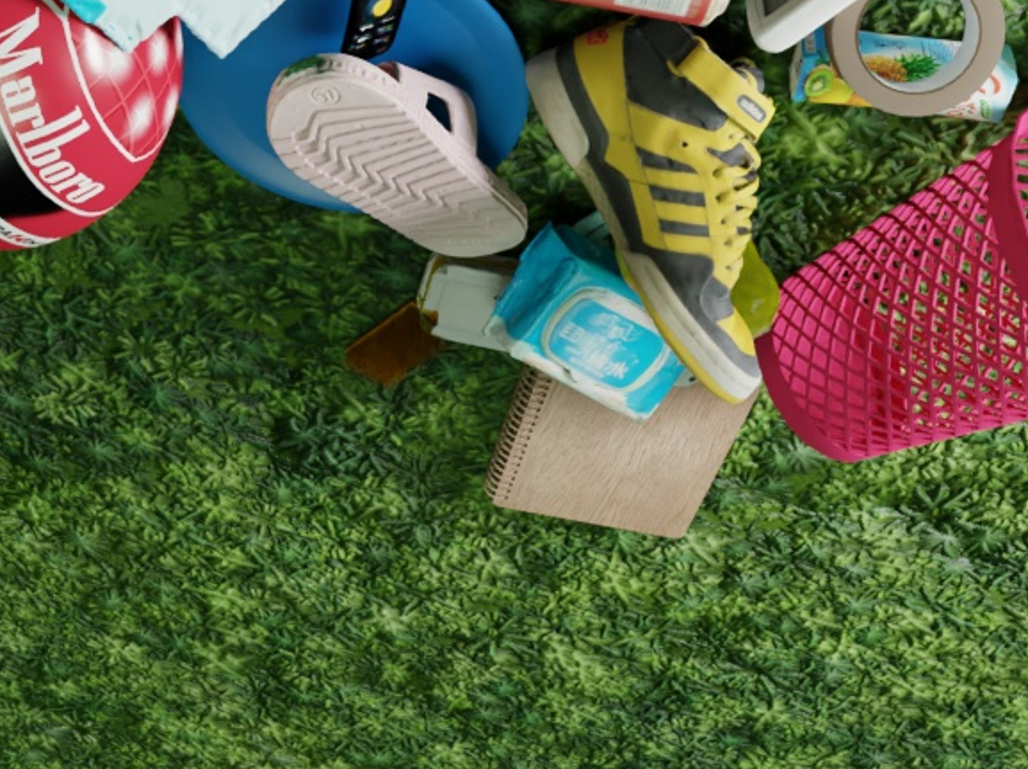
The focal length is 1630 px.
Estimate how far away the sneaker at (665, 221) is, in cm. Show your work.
Edge pixels: (565, 43), (753, 394)
Physical size across the view ≈ 23.5 cm
Size in the image = √((753 − 565)² + (394 − 43)²) = 398 px
Depth = focal length × physical size / size in the image = 1630 × 23.5 / 398 = 96.2 cm
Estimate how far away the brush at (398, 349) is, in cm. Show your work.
Edge pixels: (358, 373), (432, 318)
Physical size across the view ≈ 6.8 cm
Size in the image = √((432 − 358)² + (373 − 318)²) = 92 px
Depth = focal length × physical size / size in the image = 1630 × 6.8 / 92 = 120.5 cm
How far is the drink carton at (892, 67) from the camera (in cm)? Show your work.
Edge pixels: (790, 63), (1016, 86)
Physical size across the view ≈ 13.4 cm
Size in the image = √((1016 − 790)² + (86 − 63)²) = 227 px
Depth = focal length × physical size / size in the image = 1630 × 13.4 / 227 = 96.2 cm
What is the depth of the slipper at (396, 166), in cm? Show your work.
Edge pixels: (270, 89), (527, 232)
Physical size across the view ≈ 18.0 cm
Size in the image = √((527 − 270)² + (232 − 89)²) = 294 px
Depth = focal length × physical size / size in the image = 1630 × 18.0 / 294 = 99.8 cm
